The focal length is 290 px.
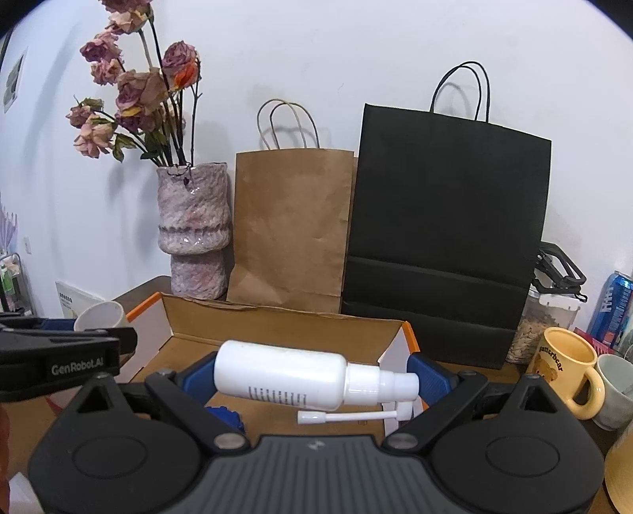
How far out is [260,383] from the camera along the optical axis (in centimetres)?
11.2

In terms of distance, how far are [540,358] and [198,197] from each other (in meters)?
0.552

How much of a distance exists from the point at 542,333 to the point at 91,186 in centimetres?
110.3

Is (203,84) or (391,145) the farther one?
(203,84)

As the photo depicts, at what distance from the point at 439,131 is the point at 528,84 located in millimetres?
242

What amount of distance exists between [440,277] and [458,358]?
0.125 m

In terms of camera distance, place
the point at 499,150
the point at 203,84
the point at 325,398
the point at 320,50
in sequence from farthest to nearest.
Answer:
the point at 203,84 → the point at 320,50 → the point at 499,150 → the point at 325,398

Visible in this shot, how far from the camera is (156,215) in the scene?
59.5cm

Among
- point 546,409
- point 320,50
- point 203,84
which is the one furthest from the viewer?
point 203,84

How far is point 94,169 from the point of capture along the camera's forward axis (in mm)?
612

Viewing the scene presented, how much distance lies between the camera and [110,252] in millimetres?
694

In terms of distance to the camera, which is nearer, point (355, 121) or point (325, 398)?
point (325, 398)

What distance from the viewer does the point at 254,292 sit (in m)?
0.489

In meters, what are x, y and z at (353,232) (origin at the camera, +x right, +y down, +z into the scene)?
(0.046, -0.068, 0.370)

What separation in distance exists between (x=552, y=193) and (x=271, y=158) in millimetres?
471

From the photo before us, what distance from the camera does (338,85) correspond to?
1.309 ft

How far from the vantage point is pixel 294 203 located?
42.6 centimetres

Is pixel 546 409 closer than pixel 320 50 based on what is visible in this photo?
Yes

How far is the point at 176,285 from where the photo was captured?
490 millimetres

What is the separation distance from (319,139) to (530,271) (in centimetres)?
37.7

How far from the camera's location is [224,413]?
0.256 metres

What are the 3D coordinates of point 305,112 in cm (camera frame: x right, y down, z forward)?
(-2.1, -28.9, 43.0)

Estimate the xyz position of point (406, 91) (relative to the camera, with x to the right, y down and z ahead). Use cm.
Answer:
(14.0, -30.6, 37.3)
